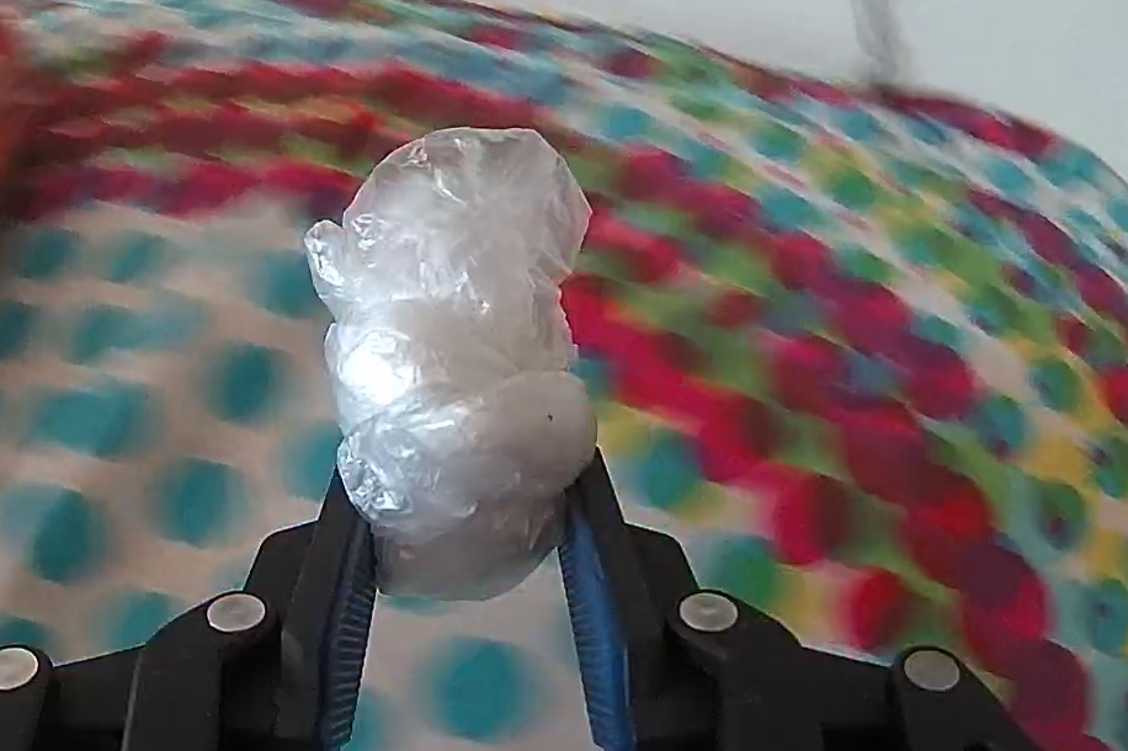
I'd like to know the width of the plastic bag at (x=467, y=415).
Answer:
3.6cm
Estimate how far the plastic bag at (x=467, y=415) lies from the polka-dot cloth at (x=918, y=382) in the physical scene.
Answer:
16.5cm
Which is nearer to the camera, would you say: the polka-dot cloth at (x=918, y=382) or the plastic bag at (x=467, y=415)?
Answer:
the plastic bag
